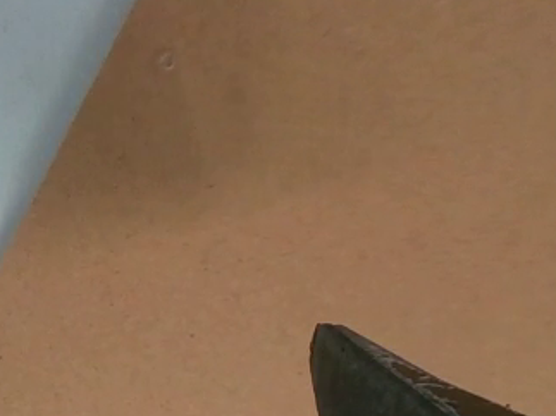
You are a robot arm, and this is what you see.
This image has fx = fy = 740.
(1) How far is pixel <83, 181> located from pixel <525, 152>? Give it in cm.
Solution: I get 10.9cm.
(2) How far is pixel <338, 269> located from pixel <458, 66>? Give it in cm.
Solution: I get 5.6cm.
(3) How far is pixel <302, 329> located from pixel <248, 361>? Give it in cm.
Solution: I get 1.6cm.
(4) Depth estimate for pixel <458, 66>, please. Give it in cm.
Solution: 19.2cm.
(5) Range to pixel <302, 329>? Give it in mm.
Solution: The camera is 193mm from pixel <302, 329>.
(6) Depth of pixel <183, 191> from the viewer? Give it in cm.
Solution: The camera is 17.8cm from pixel <183, 191>.
